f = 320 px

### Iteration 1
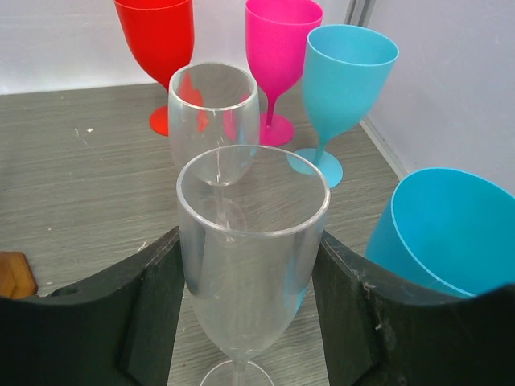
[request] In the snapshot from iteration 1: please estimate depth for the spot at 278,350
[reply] 271mm from the camera.

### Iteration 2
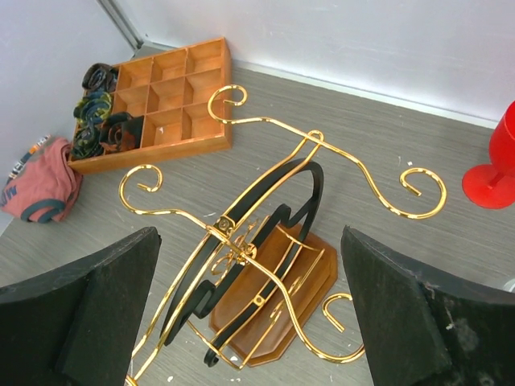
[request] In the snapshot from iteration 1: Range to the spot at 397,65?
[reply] 479mm from the camera.
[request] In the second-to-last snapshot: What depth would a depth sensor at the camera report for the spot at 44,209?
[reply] 347mm or so.
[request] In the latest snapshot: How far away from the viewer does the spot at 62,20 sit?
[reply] It's roughly 691mm from the lens.
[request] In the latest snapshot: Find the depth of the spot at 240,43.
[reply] Around 678mm.
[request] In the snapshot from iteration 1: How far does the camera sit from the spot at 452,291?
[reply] I'd estimate 141mm.
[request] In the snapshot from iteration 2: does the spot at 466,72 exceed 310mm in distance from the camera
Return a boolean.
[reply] True
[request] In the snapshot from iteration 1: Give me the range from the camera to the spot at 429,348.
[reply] It's about 54mm away.
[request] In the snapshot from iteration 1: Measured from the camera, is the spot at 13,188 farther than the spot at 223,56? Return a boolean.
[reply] False
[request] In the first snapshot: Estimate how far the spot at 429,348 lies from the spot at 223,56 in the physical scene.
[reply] It's about 563mm.
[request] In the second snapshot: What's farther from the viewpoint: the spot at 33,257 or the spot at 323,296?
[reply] The spot at 33,257 is further.
